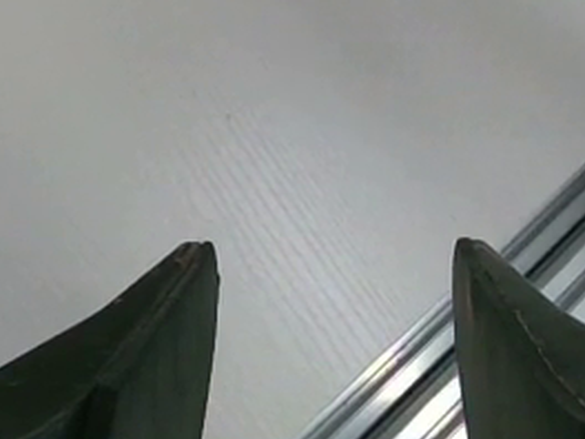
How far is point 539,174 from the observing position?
43.9 centimetres

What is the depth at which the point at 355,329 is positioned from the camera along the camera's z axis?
39.2 centimetres

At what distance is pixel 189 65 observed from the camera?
0.38m

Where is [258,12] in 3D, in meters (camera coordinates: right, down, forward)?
(-0.016, -0.097, 0.399)

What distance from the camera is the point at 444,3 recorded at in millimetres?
435

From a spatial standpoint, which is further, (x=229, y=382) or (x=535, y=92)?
(x=535, y=92)

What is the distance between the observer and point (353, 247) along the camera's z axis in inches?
15.65

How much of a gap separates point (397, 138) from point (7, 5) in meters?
0.18

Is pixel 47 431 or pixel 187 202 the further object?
pixel 187 202

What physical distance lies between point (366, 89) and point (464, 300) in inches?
11.19

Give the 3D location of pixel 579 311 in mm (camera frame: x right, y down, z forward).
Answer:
(144, 46, 433)

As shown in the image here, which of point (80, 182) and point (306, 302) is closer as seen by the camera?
point (80, 182)

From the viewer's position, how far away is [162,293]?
4.60 inches

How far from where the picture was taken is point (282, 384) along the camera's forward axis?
37.7 cm

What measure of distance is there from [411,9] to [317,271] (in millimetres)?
142

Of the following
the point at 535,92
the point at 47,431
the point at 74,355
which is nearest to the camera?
the point at 47,431

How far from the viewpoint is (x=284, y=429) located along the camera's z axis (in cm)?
37.5

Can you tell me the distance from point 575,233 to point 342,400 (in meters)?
0.15

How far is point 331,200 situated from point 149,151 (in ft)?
0.28

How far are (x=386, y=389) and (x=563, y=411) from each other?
31.9 cm

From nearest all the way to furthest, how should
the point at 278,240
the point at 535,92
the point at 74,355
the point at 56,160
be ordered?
1. the point at 74,355
2. the point at 56,160
3. the point at 278,240
4. the point at 535,92

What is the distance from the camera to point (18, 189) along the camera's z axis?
0.35 meters

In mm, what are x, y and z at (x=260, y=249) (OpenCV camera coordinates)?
(-14, 12, 382)
